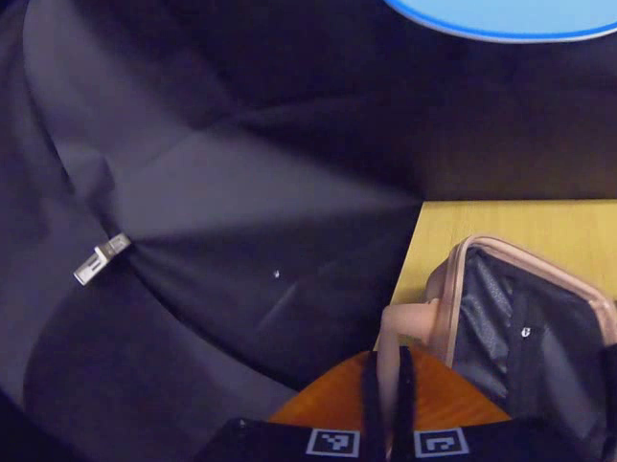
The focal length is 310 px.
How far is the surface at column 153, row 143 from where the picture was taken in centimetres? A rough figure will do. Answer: about 38 cm
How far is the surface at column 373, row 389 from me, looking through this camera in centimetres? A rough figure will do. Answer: about 10 cm
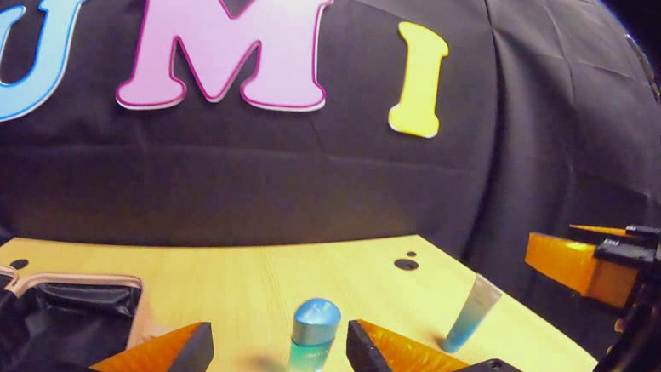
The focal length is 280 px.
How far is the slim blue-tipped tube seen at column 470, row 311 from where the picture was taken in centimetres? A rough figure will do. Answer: about 28 cm
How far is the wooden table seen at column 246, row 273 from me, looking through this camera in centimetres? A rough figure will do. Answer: about 44 cm
